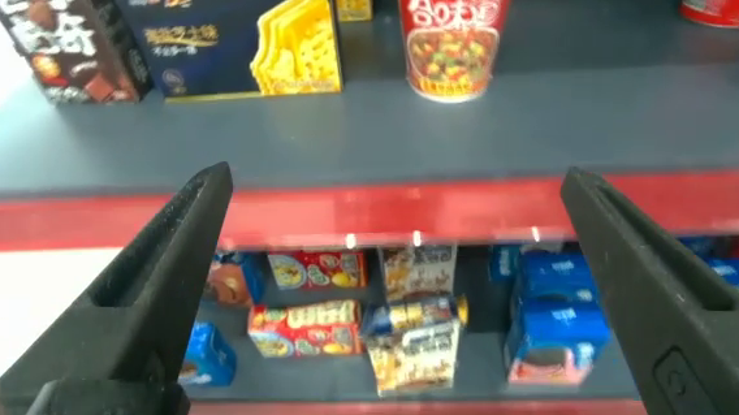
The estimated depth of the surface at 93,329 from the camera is 2.8 inches.
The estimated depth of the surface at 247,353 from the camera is 23.9 inches.
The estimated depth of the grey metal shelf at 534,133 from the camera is 12.4 inches.
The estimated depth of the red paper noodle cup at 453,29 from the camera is 11.6 inches.
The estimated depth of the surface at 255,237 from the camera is 11.5 inches.
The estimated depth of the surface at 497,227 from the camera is 11.2 inches.
